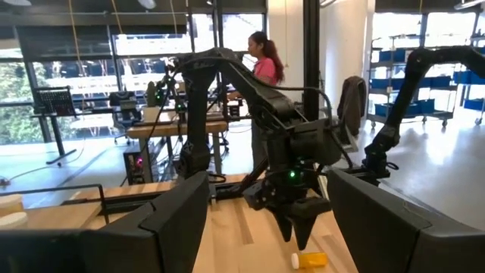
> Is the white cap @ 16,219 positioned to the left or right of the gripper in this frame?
Left, no doubt.
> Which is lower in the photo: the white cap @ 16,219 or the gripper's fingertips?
The white cap @ 16,219 is lower in the photo.
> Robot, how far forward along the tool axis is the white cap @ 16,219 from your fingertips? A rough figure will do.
Something like 0.13m.
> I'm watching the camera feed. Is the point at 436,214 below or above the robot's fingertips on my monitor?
In the photo, the point at 436,214 is below the robot's fingertips.
